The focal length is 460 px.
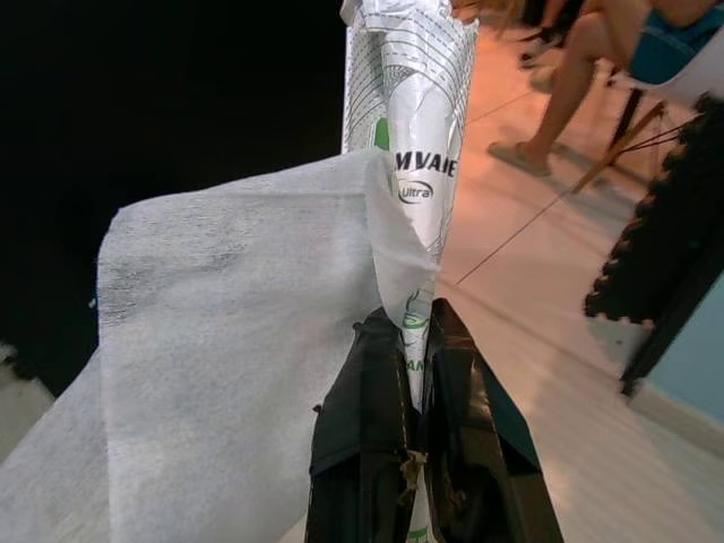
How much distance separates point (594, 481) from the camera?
2.550ft

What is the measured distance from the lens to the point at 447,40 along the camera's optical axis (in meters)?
0.09

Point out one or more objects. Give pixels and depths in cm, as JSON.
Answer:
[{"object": "white wipe", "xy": [239, 341], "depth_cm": 8.9}, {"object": "printed white-and-green wrapper", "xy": [413, 102], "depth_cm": 8.7}]

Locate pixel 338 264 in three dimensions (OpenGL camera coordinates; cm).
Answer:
(-0.5, 0.1, -9.2)

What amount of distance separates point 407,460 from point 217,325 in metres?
0.04

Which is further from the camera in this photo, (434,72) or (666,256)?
(666,256)

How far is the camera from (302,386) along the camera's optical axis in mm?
97

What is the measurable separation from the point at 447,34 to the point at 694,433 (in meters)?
1.00

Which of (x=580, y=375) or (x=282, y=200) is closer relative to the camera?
(x=282, y=200)

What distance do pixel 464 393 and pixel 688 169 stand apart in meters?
0.93

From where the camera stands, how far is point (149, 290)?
0.273 feet

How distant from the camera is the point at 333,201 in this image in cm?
9.0

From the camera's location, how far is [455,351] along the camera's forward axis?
0.07 meters

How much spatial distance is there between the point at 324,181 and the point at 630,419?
979 millimetres

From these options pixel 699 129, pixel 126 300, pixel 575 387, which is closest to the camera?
pixel 126 300

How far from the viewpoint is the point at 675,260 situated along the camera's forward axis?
2.852 ft

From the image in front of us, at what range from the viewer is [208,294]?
3.35 inches

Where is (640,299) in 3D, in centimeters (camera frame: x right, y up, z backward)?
(58.7, -6.8, -96.2)
